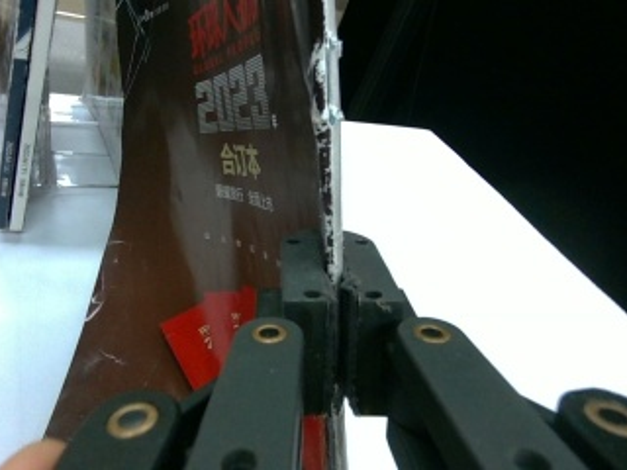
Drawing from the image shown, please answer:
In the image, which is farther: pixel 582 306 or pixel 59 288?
pixel 582 306

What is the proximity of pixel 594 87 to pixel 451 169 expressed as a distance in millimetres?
771

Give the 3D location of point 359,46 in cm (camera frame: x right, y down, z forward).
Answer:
(15.9, -66.0, 149.0)

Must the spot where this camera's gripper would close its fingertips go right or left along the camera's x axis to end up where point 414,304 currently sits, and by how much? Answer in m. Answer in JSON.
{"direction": "right", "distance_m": 0.083}

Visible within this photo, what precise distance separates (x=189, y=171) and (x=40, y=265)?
14.2 centimetres

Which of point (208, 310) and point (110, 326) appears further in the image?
point (110, 326)

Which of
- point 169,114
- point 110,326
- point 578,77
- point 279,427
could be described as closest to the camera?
point 279,427

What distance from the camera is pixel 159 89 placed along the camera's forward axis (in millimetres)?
200

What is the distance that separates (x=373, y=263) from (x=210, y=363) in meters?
0.153

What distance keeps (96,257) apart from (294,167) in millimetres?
218

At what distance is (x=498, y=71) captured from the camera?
1292 mm

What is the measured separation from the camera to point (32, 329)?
23.0cm

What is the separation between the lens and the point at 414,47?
1.473 meters

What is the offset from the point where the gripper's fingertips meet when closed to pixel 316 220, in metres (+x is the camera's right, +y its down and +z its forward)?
(-0.002, -0.012, 0.001)

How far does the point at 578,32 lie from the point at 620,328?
0.979 meters

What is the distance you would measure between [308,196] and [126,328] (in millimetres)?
177

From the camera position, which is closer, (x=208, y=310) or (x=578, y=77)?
(x=208, y=310)

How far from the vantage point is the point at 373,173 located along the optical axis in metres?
0.525

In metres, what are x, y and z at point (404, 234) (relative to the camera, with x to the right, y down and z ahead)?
(0.094, -0.001, 0.449)

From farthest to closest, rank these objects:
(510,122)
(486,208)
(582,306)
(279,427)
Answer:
(510,122)
(486,208)
(582,306)
(279,427)

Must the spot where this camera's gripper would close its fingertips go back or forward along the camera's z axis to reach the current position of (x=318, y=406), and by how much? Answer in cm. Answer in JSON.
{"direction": "back", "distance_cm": 3.0}

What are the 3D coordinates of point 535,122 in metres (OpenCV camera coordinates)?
(0.629, -0.320, 1.236)

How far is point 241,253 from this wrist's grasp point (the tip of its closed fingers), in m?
0.071

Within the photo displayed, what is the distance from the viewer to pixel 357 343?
0.266 feet

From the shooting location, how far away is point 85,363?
0.224m

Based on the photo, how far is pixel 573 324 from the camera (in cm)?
43.5

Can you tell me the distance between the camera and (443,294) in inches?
15.57
